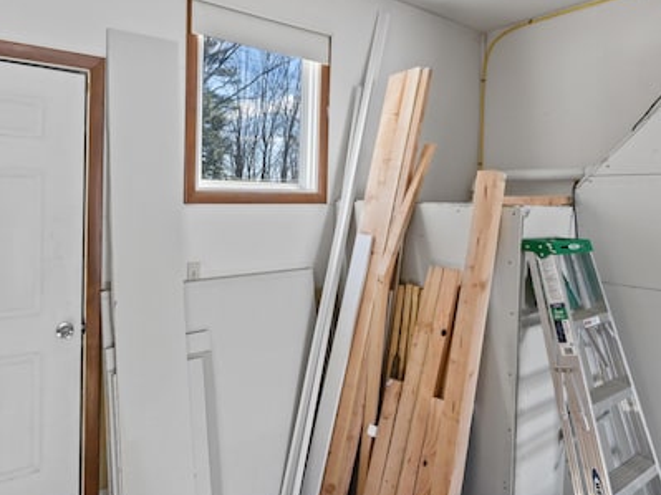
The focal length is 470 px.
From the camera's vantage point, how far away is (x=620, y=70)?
277 centimetres

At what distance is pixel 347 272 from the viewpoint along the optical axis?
2612mm

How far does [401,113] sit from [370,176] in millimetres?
357

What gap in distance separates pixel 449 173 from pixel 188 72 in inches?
77.7

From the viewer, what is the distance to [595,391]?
1889 millimetres

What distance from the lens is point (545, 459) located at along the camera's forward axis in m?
2.25

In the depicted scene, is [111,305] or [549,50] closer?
[111,305]

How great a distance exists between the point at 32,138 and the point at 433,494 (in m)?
2.12

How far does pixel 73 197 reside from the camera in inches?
72.2

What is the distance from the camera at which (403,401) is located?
2.17 metres

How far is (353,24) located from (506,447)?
7.42 feet

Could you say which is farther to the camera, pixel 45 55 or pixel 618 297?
pixel 618 297

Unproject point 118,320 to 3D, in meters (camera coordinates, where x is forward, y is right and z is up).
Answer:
(1.92, -0.89, -0.30)

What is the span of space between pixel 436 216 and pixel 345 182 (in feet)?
1.98

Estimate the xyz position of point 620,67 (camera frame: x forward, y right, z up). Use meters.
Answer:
(2.77, 1.66, 1.05)

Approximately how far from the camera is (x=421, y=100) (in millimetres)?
2285

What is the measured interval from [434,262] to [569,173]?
1256 mm

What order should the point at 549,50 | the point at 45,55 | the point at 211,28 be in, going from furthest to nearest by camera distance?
the point at 549,50 > the point at 211,28 > the point at 45,55

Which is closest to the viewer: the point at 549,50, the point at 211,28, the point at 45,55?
the point at 45,55

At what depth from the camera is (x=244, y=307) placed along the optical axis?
229 cm

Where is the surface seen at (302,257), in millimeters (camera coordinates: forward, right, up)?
(2580, -165, -49)

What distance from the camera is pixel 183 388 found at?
2.07 meters
